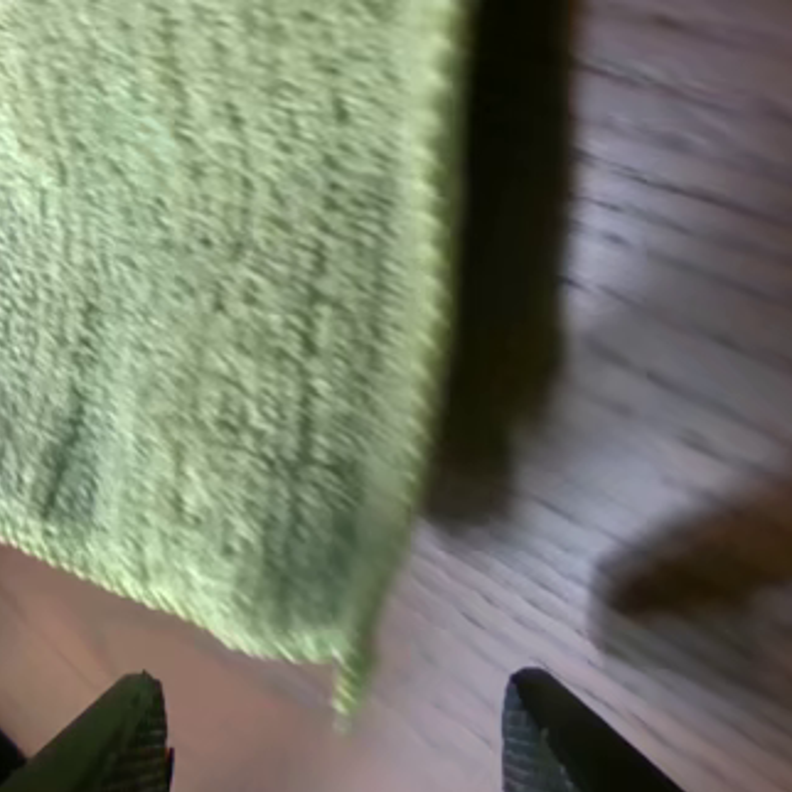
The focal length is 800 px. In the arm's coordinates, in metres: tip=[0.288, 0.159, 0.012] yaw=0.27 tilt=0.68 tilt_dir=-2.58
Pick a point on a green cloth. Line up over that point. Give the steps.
Green cloth: pixel (1, 254)
Spot straight below the gripper: (441, 601)
Error right in the image: about -0.084 m
Error up in the image: about 0.033 m
Image right, in the arm's axes = (cos(yaw), sin(yaw)) = (cos(0.27), sin(0.27)) = (0.964, 0.267)
Image up, in the arm's axes = (-sin(yaw), cos(yaw)) = (-0.267, 0.964)
Move = error right * image right + error up * image up = -0.084 * (0.964, 0.267) + 0.033 * (-0.267, 0.964) = (-0.090, 0.009) m
Target = tip + move = (0.288, 0.159) + (-0.090, 0.009) = (0.198, 0.168) m
Distance to move = sqrt((-0.090)^2 + 0.009^2) = 0.090 m
Lined up to begin with (within 0.02 m)? 0.090 >= 0.02, so no
